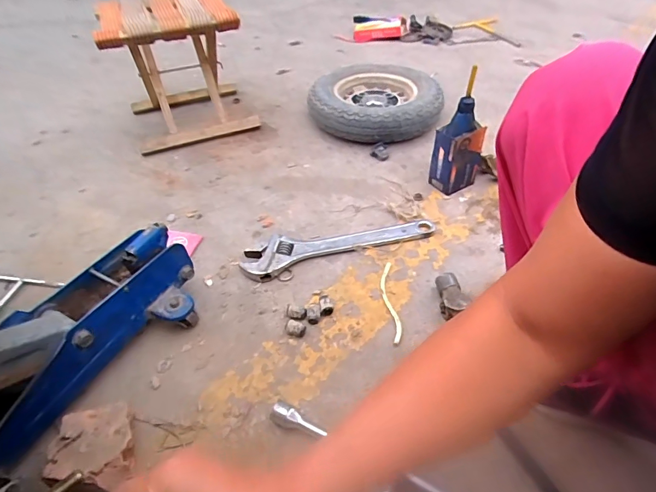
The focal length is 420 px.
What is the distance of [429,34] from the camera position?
58.13 inches

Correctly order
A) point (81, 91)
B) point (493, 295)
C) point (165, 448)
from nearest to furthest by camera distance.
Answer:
point (493, 295), point (165, 448), point (81, 91)

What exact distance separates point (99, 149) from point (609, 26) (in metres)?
1.89

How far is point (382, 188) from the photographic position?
90.2 centimetres

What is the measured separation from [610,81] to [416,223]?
511 millimetres

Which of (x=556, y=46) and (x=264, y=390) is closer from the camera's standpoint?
(x=264, y=390)

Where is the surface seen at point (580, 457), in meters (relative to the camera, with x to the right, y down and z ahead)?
(0.307, 0.257, 0.508)

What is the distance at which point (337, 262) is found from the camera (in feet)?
2.48

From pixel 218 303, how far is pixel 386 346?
0.943 feet

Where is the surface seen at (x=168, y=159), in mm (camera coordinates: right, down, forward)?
(-390, -211, 1024)

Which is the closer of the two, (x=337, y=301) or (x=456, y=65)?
(x=337, y=301)

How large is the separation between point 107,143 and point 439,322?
3.121 ft

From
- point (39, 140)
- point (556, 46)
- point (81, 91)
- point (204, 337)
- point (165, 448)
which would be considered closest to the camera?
point (165, 448)

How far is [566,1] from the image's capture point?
169.9cm

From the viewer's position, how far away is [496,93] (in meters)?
1.22

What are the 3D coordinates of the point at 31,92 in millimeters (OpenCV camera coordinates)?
(-990, -513, 1401)

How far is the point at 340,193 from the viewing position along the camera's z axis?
90.0 cm

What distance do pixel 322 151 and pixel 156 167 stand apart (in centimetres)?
40.2

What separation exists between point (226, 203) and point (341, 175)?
10.32 inches

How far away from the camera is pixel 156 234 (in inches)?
25.17

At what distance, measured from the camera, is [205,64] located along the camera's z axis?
1043 millimetres

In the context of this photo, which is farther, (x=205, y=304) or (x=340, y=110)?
(x=340, y=110)

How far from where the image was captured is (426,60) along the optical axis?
4.236 ft
